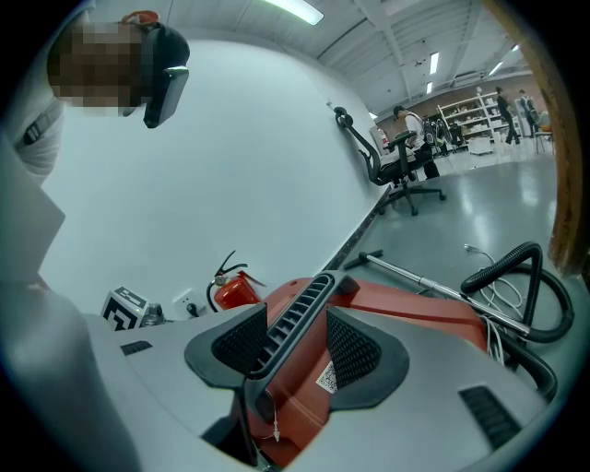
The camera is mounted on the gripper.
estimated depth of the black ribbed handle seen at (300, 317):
10.1cm
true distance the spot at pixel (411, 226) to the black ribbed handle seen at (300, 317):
113.7cm
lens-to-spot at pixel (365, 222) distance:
118.5cm
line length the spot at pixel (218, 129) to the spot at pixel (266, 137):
26.0cm
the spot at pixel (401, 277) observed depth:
55.4cm
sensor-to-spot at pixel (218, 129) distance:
50.7cm
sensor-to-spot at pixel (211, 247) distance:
47.5cm
